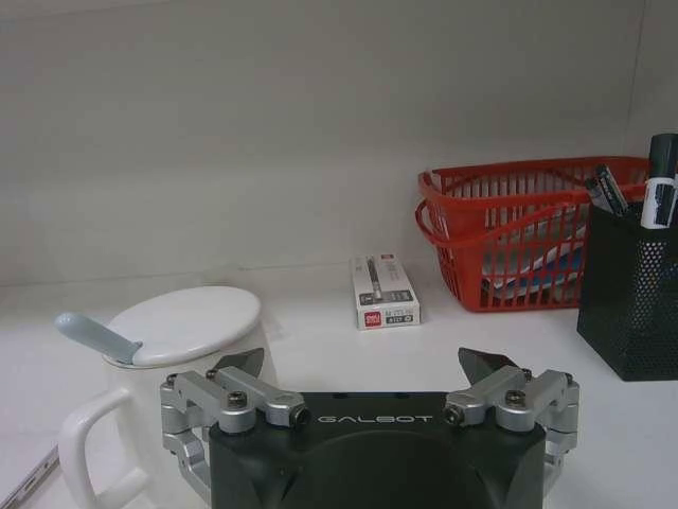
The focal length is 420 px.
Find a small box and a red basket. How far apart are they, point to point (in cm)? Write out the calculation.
Small box: at (387, 302), depth: about 38.8 cm
Red basket: at (504, 228), depth: about 34.3 cm
Difference in the image plane: about 11.3 cm
Depth difference = 38.8 - 34.3 = 4.5 cm
Straight-line distance = sqrt(difference in the image plane^2 + depth difference^2) = sqrt(11.3^2 + 4.5^2) = 12.2 cm
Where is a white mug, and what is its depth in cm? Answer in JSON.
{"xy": [229, 323], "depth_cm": 21.5}
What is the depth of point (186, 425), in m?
0.162
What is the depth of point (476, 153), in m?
0.501
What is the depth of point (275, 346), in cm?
37.7
